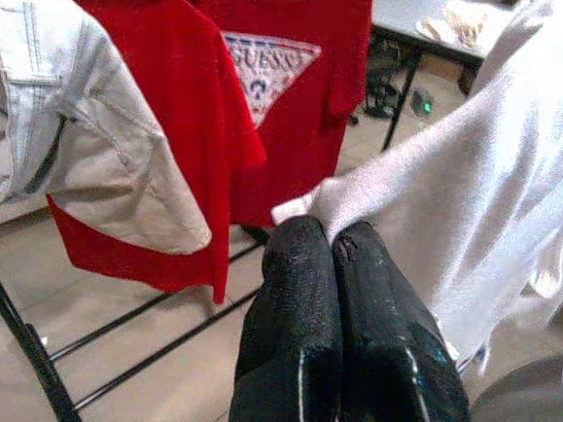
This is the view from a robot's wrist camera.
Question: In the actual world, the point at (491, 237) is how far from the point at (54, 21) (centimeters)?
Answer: 48.5cm

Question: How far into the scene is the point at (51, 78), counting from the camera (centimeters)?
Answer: 43.9cm

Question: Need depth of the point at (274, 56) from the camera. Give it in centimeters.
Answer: 81.9cm

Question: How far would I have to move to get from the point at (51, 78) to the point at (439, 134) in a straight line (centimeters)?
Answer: 46.6cm

